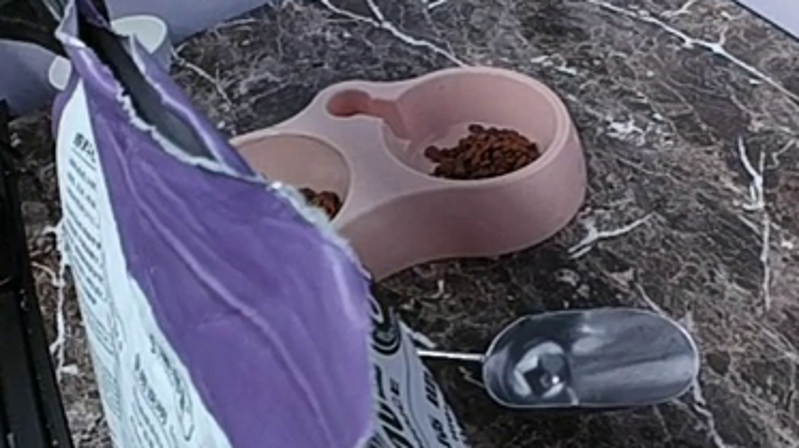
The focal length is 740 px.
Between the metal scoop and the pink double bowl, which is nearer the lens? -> the metal scoop
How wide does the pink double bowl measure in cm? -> 19 cm
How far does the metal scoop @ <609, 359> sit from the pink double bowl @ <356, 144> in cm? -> 23 cm
